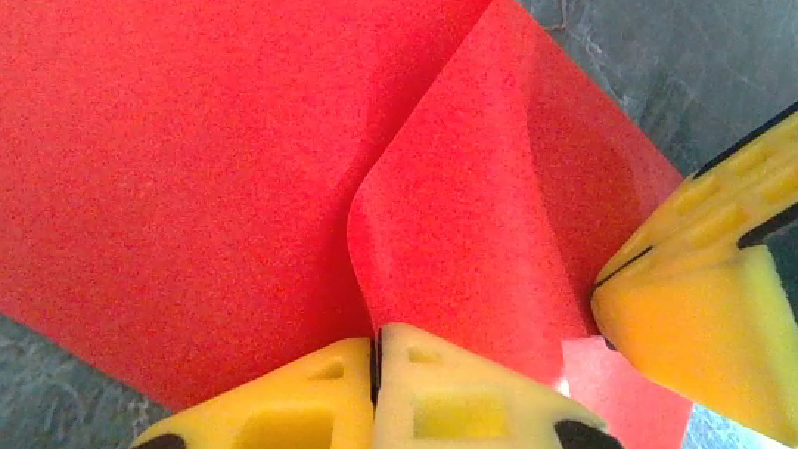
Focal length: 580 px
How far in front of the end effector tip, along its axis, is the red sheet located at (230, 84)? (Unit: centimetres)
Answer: Approx. 1.6 cm.
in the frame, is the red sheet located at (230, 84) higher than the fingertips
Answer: Yes.
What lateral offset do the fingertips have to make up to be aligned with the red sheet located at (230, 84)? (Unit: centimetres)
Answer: My estimate is 2.5 cm to the left.
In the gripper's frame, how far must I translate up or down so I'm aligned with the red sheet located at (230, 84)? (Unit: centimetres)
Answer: Move the gripper 4.1 cm up.
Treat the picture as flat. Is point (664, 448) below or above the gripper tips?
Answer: Point (664, 448) appears below the gripper tips in the picture.
